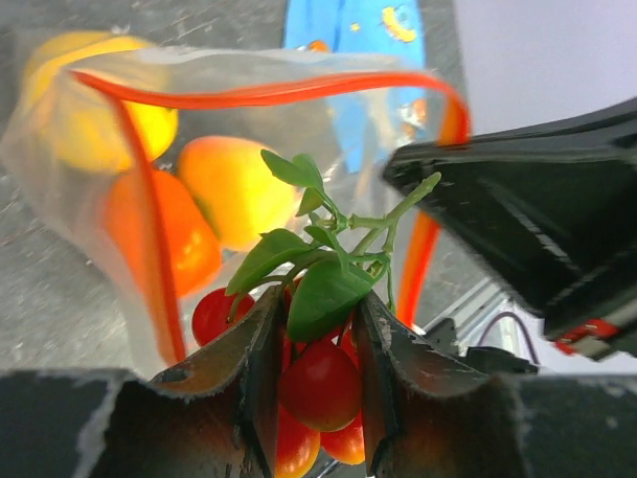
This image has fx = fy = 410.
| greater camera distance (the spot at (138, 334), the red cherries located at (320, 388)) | the spot at (138, 334) |
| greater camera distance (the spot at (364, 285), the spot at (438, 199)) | the spot at (438, 199) |
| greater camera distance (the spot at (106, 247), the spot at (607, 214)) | the spot at (106, 247) |
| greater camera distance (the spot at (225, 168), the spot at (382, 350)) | the spot at (225, 168) |
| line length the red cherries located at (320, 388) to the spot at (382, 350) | 3.3 centimeters |
